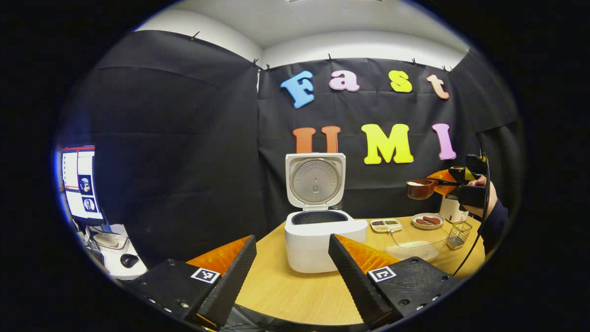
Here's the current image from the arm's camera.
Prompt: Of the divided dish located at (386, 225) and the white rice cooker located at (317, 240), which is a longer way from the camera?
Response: divided dish

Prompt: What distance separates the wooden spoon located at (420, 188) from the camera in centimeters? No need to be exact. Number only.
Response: 27

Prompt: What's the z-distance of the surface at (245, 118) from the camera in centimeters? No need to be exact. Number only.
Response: 103

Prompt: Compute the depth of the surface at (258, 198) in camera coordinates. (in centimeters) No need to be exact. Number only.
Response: 108

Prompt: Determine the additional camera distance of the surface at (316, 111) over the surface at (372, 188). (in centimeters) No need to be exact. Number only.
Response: 15

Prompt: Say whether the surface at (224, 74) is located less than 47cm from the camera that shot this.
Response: no

